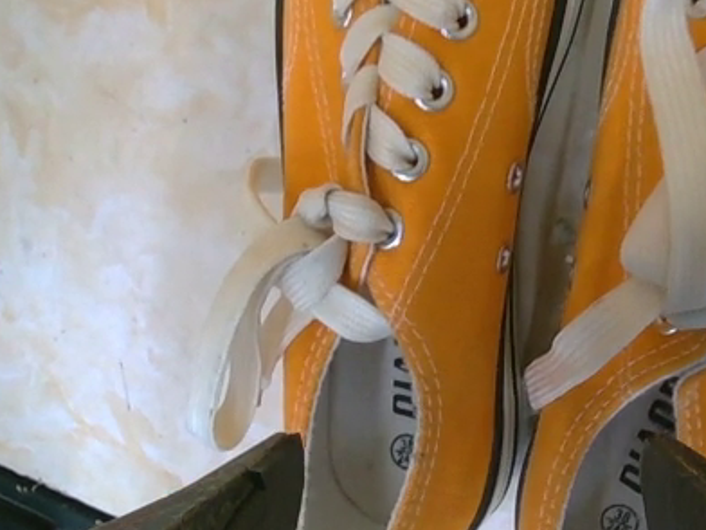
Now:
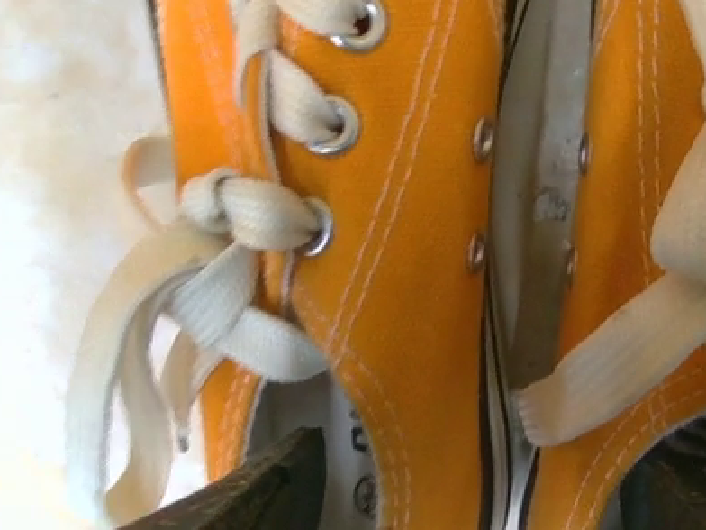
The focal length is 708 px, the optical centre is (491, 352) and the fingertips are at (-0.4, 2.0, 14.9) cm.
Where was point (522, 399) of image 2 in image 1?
[528, 372]
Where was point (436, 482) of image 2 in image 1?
[460, 424]
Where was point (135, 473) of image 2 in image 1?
[231, 409]
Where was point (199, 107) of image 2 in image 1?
[309, 139]
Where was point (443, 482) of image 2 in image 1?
[465, 426]
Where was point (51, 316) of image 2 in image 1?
[155, 294]
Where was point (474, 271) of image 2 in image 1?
[501, 272]
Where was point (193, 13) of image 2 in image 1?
[312, 72]
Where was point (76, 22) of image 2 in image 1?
[209, 66]
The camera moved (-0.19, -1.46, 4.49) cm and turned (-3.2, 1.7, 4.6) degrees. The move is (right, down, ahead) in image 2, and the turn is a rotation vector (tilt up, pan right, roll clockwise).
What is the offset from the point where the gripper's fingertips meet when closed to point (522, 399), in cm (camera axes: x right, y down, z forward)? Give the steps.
In image 1: (528, 372)
Lens distortion: small
Without the rotation = (528, 372) rotated by (3.2, -1.7, -4.6) degrees = (507, 330)
Shift in y = 330 − 399 = -69 px
Pixels from centre = 330 − 352 = -22 px
Depth = (focal length × move down − pixels from centre × move ahead) / shift = (708 × (-1.46) − (-22) × 4.49) / (-69) = (-1033.68 − (-98.78)) / (-69) = -934.9 / (-69) = 13.5 cm
Right of the camera = (x − centre x) × depth / focal length = (522 − 491) × 13.5 / 708 = 0.6 cm
Down from the camera = (y − centre y) × depth / focal length = (399 − 352) × 13.5 / 708 = 0.9 cm
Offset = (right, down, depth) − fingertips = (0.6, 0.9, 13.5) − (-0.4, 2.0, 14.9) = (1.0, -1.1, -1.4) cm
Would the fingertips close on that exact spot? no
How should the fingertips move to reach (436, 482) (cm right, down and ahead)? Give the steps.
In image 1: (460, 424)
Lens distortion: small
Without the rotation = (460, 424) rotated by (3.2, -1.7, -4.6) degrees = (443, 387)
Shift in y = 387 − 482 = -95 px
Pixels from centre = 387 − 352 = 35 px
Depth = (focal length × move down − pixels from centre × move ahead) / shift = (708 × (-1.46) − 35 × 4.49) / (-95) = (-1033.68 − 157.15) / (-95) = -1190.83 / (-95) = 12.5 cm
Right of the camera = (x − centre x) × depth / focal length = (436 − 491) × 12.5 / 708 = -1.0 cm
Down from the camera = (y − centre y) × depth / focal length = (482 − 352) × 12.5 / 708 = 2.3 cm
Offset = (right, down, depth) − fingertips = (-1.0, 2.3, 12.5) − (-0.4, 2.0, 14.9) = (-0.6, 0.3, -2.4) cm
Would the fingertips close on that exact spot? maybe
